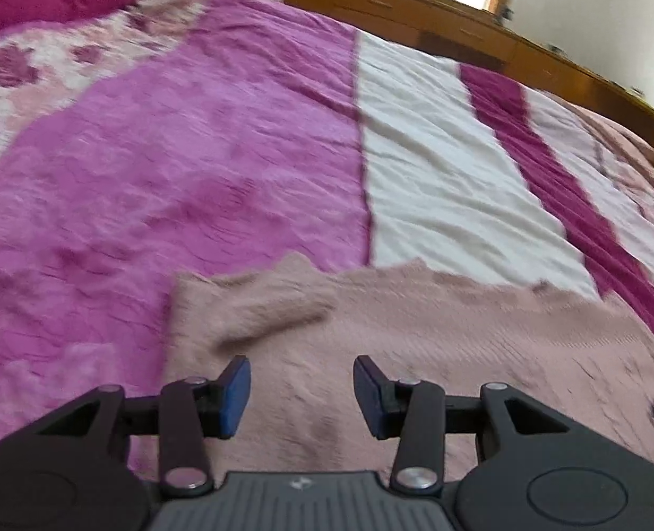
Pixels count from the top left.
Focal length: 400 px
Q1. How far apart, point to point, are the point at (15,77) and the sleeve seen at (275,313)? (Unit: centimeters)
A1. Straight line: 62.2 cm.

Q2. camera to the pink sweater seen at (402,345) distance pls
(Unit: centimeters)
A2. Looks like 25.1 cm.

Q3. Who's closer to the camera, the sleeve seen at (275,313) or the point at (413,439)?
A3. The point at (413,439) is nearer.

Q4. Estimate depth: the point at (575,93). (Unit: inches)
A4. The depth is 75.6 in.

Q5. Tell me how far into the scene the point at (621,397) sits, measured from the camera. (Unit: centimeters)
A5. I'd estimate 24.8 cm.

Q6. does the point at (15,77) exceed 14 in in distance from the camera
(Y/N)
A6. Y.

